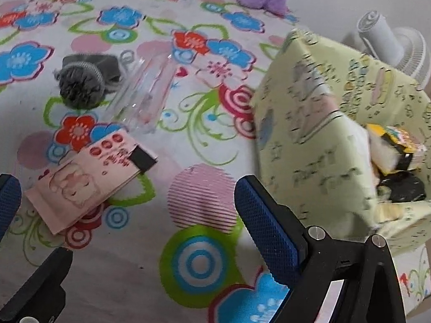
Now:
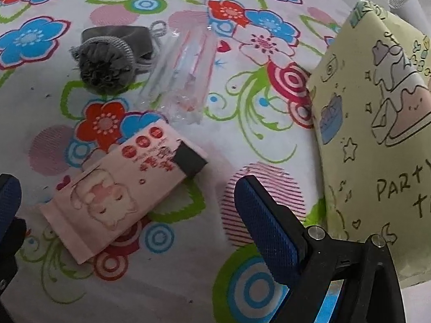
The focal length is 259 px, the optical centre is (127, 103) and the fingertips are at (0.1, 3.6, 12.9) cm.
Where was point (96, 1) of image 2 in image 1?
[76, 31]
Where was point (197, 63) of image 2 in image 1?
[154, 85]
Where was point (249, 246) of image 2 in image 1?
[191, 228]
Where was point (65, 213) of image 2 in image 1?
[44, 195]
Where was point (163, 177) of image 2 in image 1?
[121, 171]
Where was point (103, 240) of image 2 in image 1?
[73, 215]
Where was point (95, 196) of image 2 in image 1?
[68, 182]
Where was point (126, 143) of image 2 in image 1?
[94, 145]
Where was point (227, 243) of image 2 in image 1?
[172, 224]
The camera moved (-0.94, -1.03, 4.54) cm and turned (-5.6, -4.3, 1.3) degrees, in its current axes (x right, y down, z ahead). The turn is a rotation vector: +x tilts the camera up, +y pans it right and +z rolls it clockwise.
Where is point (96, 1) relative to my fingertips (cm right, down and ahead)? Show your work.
Match in image 1: (76, 31)
Lens distortion: small
With the camera's turn undone = (76, 31) rotated by (5.6, 4.3, -1.3) degrees = (93, 5)
Disparity in y = 5 - 1 = 4 px, too small to triangulate
Estimated depth ≈ 29.5 cm
Right of the camera ≈ -3.8 cm
Down from the camera ≈ -12.4 cm
From the fingertips = (right, down, depth) - fingertips = (-3.8, -12.4, 29.5) - (0.1, 3.6, 12.9) = (-3.9, -16.0, 16.6) cm
Would the fingertips close on that exact spot? no
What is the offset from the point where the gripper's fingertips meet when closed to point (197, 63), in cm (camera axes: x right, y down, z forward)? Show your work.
Match in image 1: (154, 85)
Lens distortion: too large to triangulate
Estimated depth ≈ 18.2 cm
Right of the camera ≈ 5.1 cm
Down from the camera ≈ -3.0 cm
From the fingertips = (right, down, depth) - fingertips = (5.1, -3.0, 18.2) - (0.1, 3.6, 12.9) = (5.0, -6.6, 5.3) cm
Would the fingertips close on that exact spot? no
